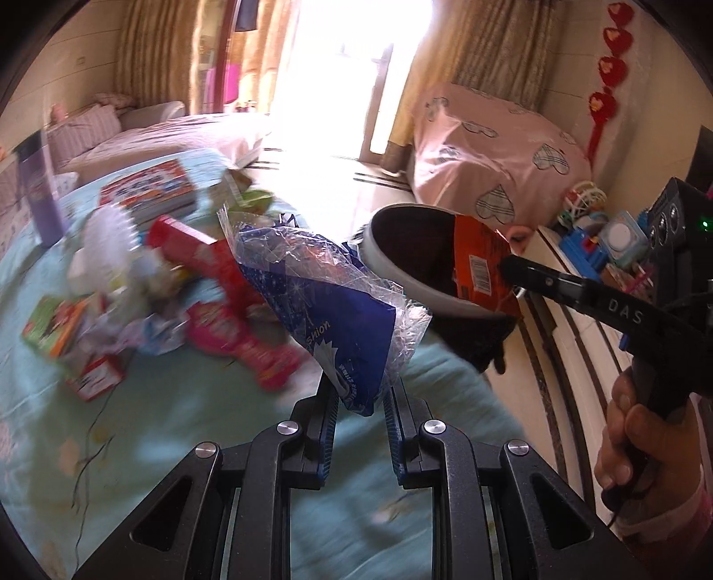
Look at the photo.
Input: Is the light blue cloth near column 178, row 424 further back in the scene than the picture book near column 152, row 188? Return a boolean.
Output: False
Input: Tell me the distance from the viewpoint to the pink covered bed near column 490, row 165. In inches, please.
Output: Approximately 42.5 in
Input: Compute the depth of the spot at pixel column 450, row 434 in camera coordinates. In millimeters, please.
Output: Approximately 71 mm
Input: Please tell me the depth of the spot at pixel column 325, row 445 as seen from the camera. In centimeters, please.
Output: Approximately 7.4 cm
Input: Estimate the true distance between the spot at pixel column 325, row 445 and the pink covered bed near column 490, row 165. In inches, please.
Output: Approximately 54.1 in
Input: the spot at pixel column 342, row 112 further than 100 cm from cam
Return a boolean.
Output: True
